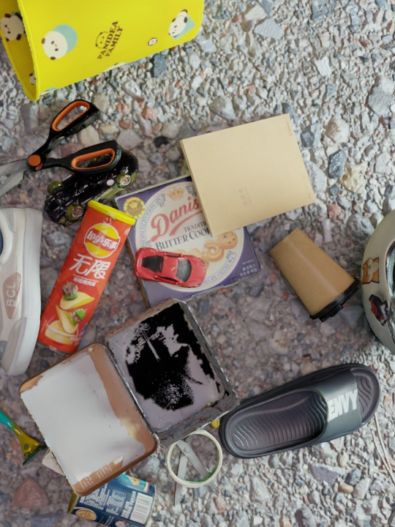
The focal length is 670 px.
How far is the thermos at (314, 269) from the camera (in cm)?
103.3
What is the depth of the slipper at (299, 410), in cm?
101.9
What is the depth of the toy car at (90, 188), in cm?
99.7
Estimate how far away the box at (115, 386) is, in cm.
93.7
